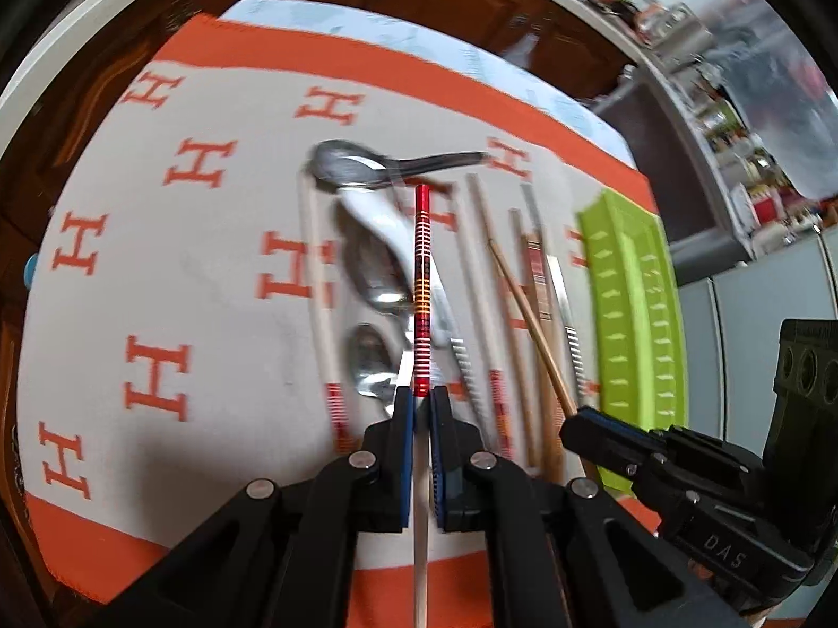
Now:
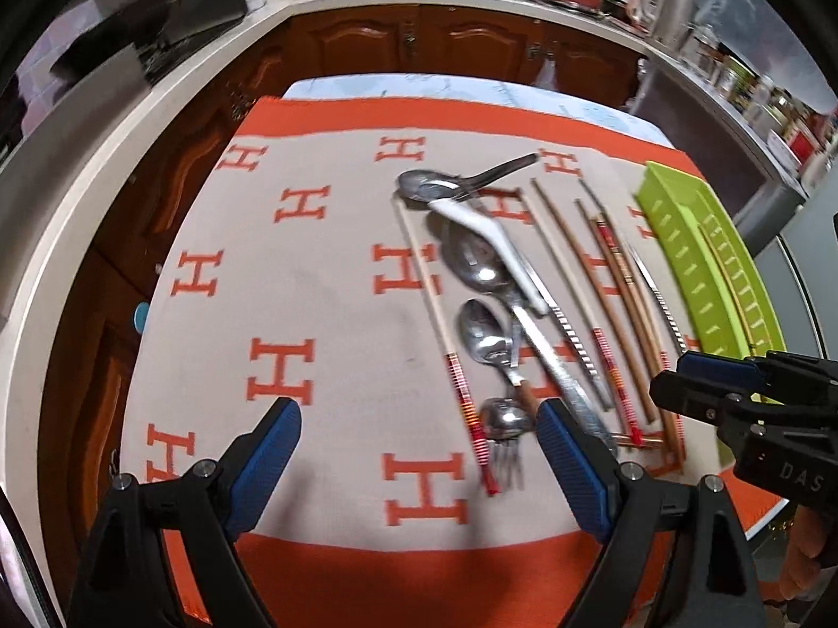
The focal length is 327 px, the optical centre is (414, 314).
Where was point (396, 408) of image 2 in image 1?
[271, 435]
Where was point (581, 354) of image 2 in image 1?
[474, 394]
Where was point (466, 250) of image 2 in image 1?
[367, 257]
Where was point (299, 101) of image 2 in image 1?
[235, 24]
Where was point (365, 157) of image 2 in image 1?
[286, 109]
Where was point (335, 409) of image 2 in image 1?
[209, 429]
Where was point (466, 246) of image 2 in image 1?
[367, 253]
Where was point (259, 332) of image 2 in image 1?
[135, 329]
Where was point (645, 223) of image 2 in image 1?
[580, 248]
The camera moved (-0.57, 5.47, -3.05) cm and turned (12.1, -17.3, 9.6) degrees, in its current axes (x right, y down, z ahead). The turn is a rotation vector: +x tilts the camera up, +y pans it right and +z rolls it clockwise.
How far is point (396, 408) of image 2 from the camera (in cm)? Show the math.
Match in image 1: (271, 435)
Lens distortion: too large to triangulate
Depth by eye ≈ 18.9 cm
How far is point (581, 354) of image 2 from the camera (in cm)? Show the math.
Match in image 1: (474, 394)
Lens distortion: too large to triangulate
Depth by eye ≈ 20.5 cm
